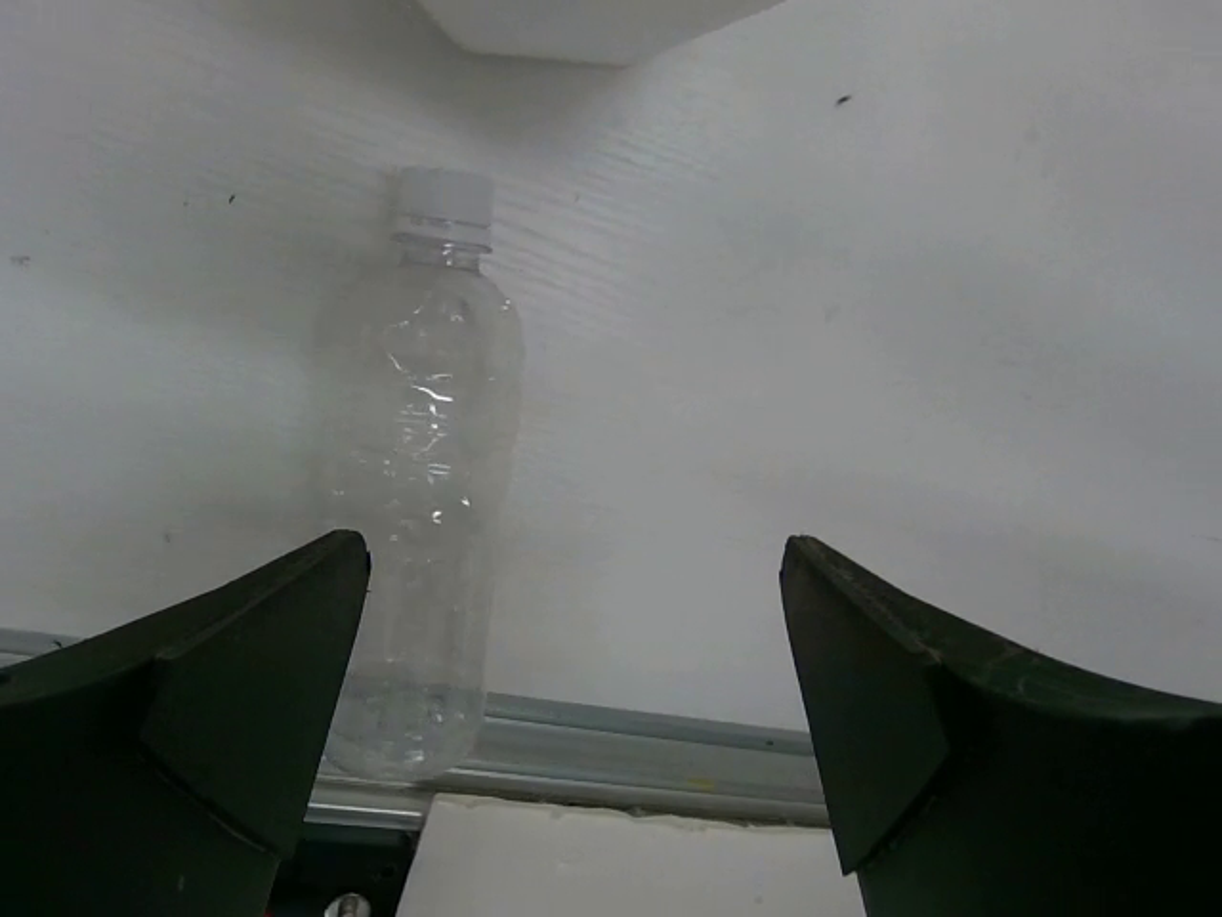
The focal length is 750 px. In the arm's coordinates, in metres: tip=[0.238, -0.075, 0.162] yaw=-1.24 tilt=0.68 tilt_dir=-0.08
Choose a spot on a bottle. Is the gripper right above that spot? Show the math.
Bottle: at (422, 352)
Going straight down, the gripper lands at: (467, 405)
Error right in the picture ≈ -0.016 m
Error up in the picture ≈ 0.021 m
Picture right, in the arm's axes = (cos(yaw), sin(yaw)) = (cos(-1.24), sin(-1.24)) = (0.325, -0.946)
Picture up, in the arm's axes = (-sin(yaw), cos(yaw)) = (0.946, 0.325)
Move = error right × picture right + error up × picture up = -0.016 × (0.325, -0.946) + 0.021 × (0.946, 0.325) = (0.015, 0.022) m
Goal = tip + move = (0.238, -0.075) + (0.015, 0.022) = (0.253, -0.053) m
Distance to move = √(0.015² + 0.022²) = 0.027 m
Lined up (within 0.02 m)? 0.027 ≥ 0.02, so no
